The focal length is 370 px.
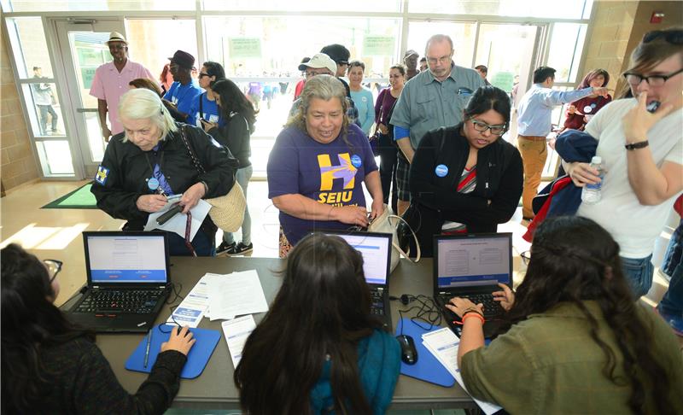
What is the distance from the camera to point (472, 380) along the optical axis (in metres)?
1.04

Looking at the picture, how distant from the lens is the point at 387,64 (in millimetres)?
4848

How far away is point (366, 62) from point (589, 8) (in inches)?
112

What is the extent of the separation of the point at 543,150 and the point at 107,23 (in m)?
5.41

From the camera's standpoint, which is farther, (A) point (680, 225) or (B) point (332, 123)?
(A) point (680, 225)

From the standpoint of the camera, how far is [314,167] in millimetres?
1682

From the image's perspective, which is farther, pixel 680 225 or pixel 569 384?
pixel 680 225

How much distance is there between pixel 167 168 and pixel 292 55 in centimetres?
354

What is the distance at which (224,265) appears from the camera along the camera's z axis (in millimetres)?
1711

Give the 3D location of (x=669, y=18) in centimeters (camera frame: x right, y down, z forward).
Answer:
(365, -211, 409)

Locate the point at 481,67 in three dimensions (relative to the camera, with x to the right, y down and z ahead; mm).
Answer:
(1735, -1724, 4539)

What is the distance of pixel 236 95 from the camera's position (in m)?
2.83

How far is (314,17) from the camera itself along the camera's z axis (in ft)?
14.9

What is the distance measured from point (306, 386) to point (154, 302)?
0.81 m

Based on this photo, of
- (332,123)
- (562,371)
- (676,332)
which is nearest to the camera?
(562,371)

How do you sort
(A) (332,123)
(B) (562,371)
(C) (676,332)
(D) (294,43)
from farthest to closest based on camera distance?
(D) (294,43) → (C) (676,332) → (A) (332,123) → (B) (562,371)

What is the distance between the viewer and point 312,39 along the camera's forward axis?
466 centimetres

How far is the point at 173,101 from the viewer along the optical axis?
3516 millimetres

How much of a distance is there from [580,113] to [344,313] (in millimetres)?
4284

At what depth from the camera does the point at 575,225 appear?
985 millimetres

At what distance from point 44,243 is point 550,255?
4027 millimetres

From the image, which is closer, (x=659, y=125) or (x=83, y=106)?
(x=659, y=125)

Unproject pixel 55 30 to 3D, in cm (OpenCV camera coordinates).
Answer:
(-358, -221, 459)
